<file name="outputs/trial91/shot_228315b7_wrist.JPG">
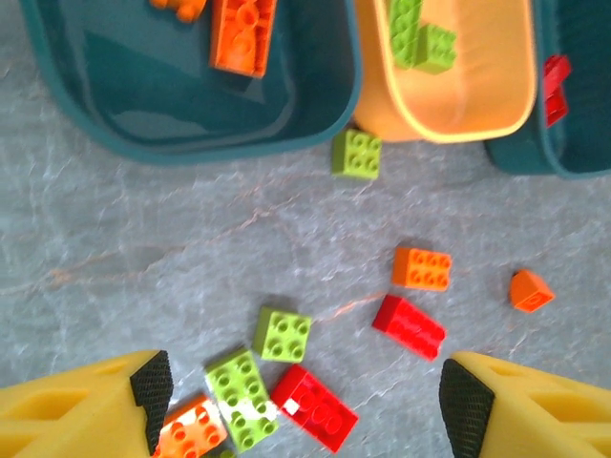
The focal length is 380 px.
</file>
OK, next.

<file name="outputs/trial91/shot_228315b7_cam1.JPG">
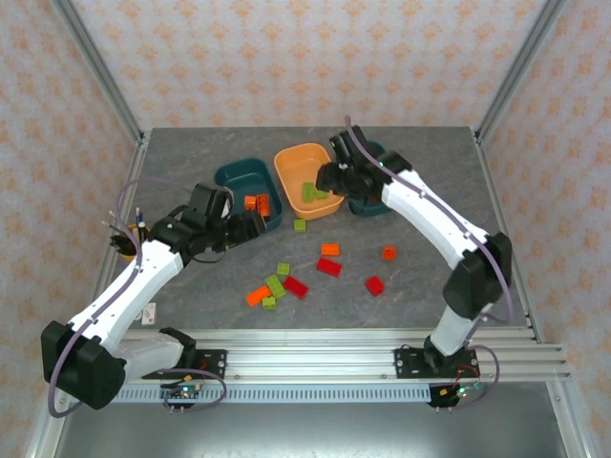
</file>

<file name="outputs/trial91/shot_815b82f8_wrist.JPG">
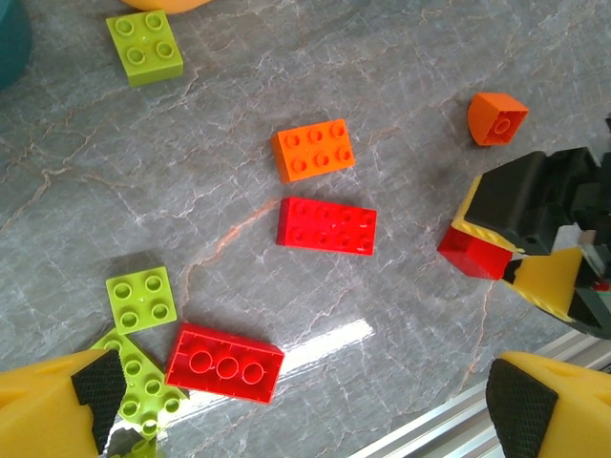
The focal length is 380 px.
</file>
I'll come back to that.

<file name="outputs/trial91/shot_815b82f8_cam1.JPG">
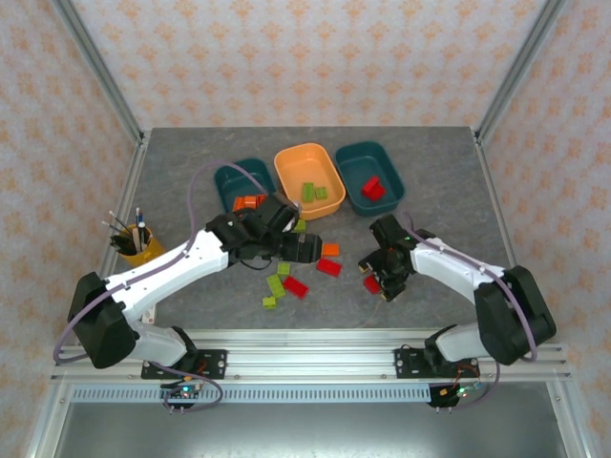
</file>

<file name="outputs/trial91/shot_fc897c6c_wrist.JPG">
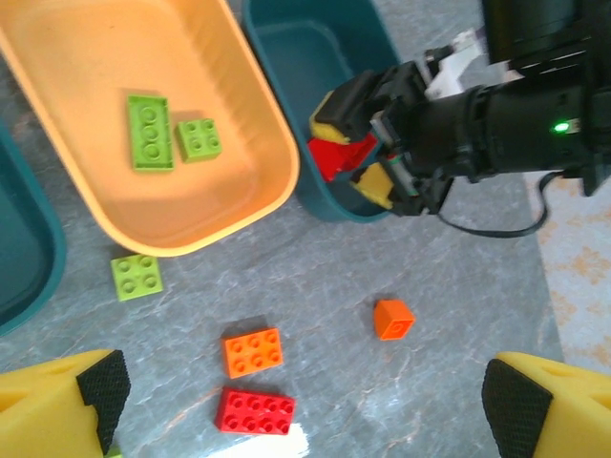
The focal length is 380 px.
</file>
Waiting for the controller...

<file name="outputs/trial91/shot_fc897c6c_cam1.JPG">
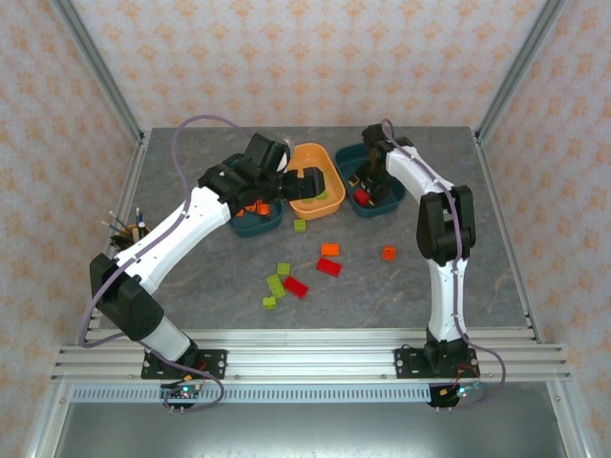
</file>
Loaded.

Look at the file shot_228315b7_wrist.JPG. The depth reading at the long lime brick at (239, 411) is 24.9 cm.
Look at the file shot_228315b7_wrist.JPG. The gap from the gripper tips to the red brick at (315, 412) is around 19.8 cm.
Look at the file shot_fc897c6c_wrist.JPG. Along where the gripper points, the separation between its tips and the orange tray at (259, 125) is 27.0 cm.
